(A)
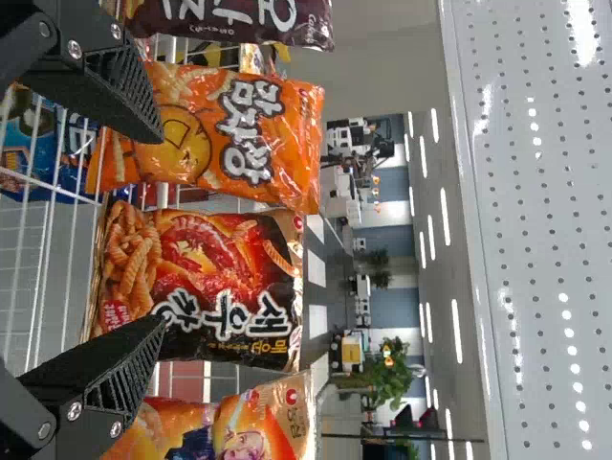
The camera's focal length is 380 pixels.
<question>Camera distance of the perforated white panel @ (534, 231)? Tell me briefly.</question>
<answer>37.5 centimeters.</answer>
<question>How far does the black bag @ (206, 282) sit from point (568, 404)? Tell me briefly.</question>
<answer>~34.8 centimeters</answer>
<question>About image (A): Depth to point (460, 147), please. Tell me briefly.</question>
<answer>40.3 centimeters or so.</answer>
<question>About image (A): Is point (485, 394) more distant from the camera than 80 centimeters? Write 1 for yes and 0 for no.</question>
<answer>0</answer>
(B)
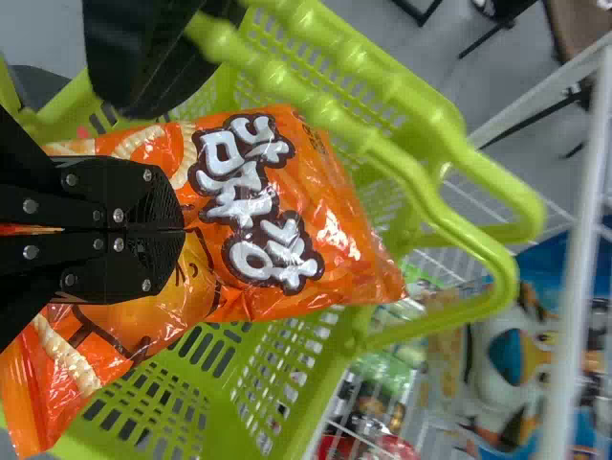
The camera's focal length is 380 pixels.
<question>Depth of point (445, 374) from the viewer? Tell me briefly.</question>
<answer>43.2 centimeters from the camera.</answer>
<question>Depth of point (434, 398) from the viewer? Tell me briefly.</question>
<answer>I'd estimate 43.5 centimeters.</answer>
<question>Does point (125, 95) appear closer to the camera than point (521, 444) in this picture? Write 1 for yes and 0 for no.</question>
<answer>1</answer>
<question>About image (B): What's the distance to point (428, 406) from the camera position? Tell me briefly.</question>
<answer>Looks like 44.1 centimeters.</answer>
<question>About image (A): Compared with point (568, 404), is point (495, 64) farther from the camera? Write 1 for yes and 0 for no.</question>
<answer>1</answer>
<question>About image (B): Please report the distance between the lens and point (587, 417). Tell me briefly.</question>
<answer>Approximately 31.3 centimeters.</answer>
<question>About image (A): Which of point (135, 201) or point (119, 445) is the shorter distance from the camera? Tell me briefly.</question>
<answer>Point (119, 445) is closer.</answer>
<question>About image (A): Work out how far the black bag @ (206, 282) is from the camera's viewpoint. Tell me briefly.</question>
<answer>It's 34.3 centimeters away.</answer>
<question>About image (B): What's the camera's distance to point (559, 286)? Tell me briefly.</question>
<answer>Depth: 37.4 centimeters.</answer>
